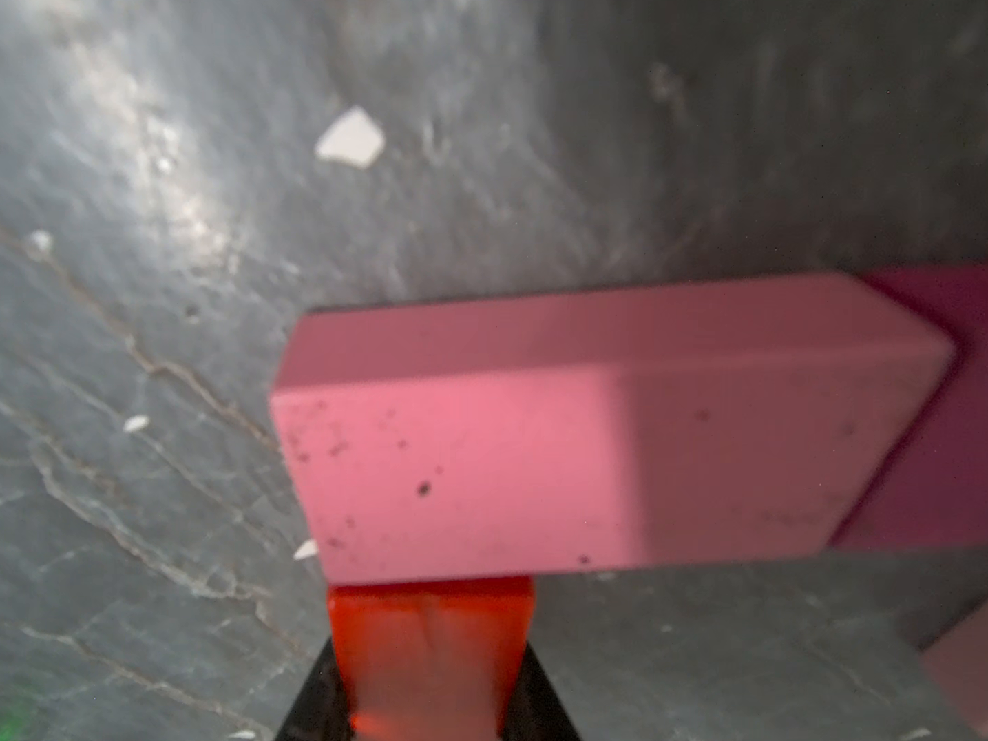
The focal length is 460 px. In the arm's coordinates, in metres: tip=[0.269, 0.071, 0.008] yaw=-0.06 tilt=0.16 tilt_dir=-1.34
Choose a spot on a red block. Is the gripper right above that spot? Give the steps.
Red block: pixel (424, 702)
Going straight down, the gripper lands at: (434, 656)
Error right in the image ≈ -0.003 m
Error up in the image ≈ 0.009 m (measured in the arm's xy plane; from this camera angle, the point appears below the landing spot)
Image right, in the arm's axes = (cos(yaw), sin(yaw)) = (cos(-0.06), sin(-0.06)) = (0.998, -0.060)
Image up, in the arm's axes = (-sin(yaw), cos(yaw)) = (0.060, 0.998)
Move = error right × image right + error up × image up = -0.003 × (0.998, -0.060) + 0.009 × (0.060, 0.998) = (-0.002, 0.009) m
Goal = tip + move = (0.269, 0.071) + (-0.002, 0.009) = (0.267, 0.080) m
Length of the move = √((-0.002)² + 0.009²) = 0.009 m
Lined up (within 0.02 m)? 0.009 < 0.02, so yes
